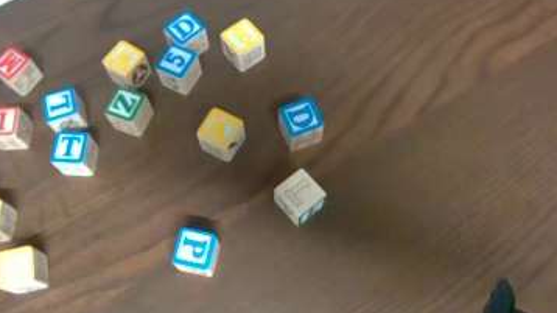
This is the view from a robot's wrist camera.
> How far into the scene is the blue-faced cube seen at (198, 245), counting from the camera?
Its depth is about 39.4 centimetres.
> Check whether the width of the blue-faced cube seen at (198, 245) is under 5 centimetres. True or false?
true
